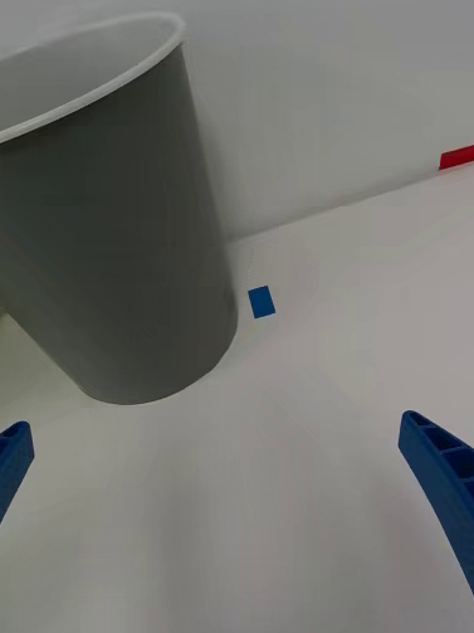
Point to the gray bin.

(107, 249)

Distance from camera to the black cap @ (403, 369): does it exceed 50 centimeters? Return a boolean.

Black cap not visible

